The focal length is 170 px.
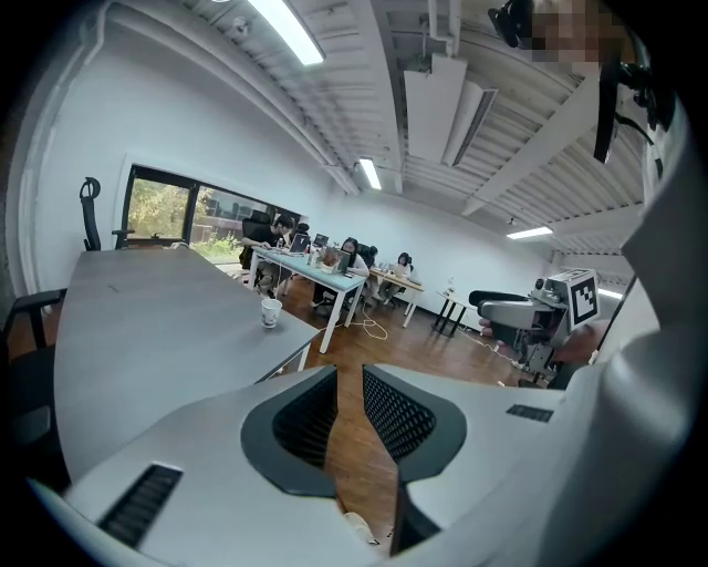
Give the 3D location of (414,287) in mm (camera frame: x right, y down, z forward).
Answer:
(1018, 116, 2630)

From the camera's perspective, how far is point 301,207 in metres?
3.588

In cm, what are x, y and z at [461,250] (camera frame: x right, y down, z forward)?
(276.3, -74.2, 372.8)

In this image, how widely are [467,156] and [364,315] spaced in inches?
121.22

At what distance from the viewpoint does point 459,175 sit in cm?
252.4

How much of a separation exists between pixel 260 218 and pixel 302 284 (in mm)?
1510

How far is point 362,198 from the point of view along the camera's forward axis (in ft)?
13.907

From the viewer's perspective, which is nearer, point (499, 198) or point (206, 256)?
point (206, 256)

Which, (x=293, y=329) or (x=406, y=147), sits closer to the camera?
(x=293, y=329)

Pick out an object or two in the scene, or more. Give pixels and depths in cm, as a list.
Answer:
- cup (271, 313): 53.5 cm

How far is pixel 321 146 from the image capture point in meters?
2.230

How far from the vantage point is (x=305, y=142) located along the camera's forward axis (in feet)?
7.000

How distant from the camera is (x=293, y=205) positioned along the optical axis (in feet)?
10.911

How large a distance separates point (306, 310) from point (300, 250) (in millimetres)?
841

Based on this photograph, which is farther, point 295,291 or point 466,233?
point 466,233

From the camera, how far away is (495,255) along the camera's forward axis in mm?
3500

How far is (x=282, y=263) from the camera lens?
5.094ft

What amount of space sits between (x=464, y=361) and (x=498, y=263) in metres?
2.930
